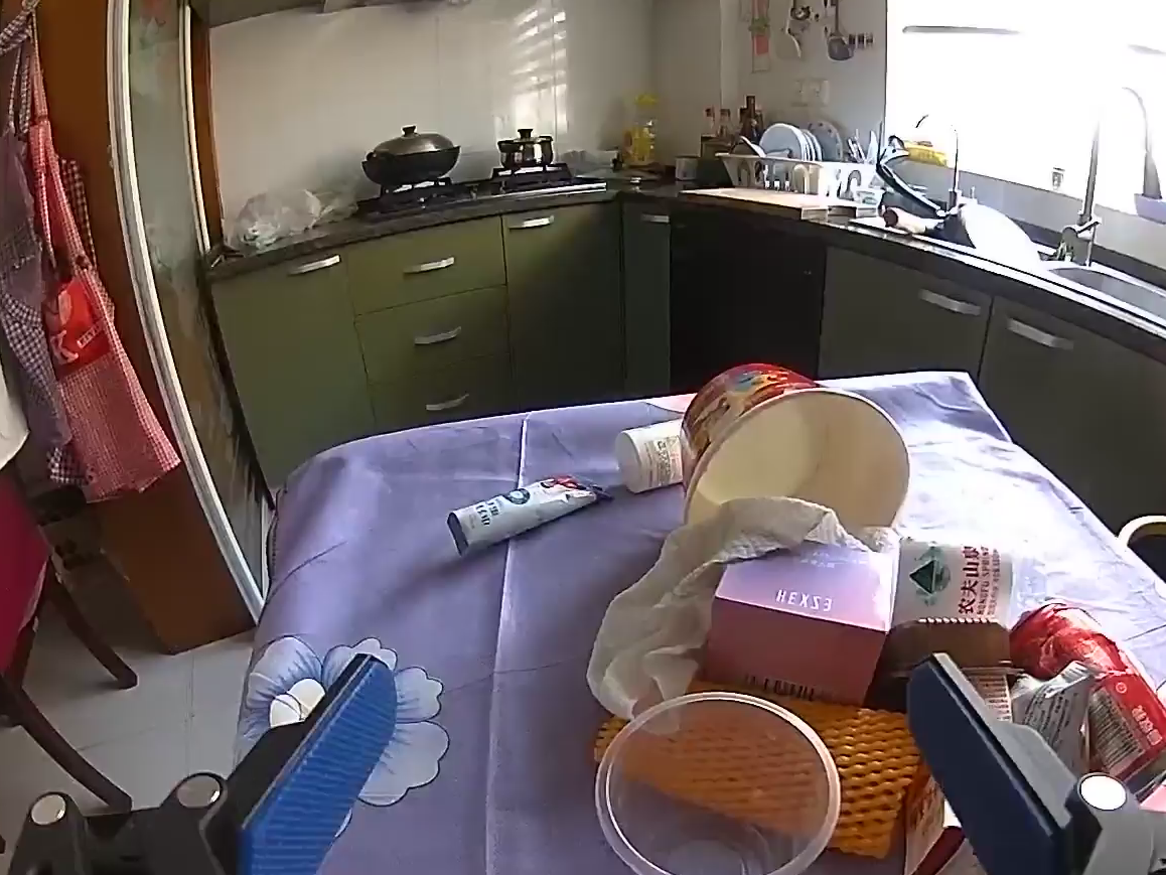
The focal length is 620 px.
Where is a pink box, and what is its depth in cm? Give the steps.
Position in the image: (796, 619)
Opposite edges: (713, 608), (888, 630)
Span in the image = √((888 - 713)² + (630 - 608)²) = 176 px
Physical span ≈ 7.6 cm
Distance = focal length × physical span / span in the image = 620 × 7.6 / 176 = 26.8 cm
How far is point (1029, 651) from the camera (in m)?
0.262
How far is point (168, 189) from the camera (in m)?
1.012
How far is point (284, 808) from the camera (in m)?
0.067
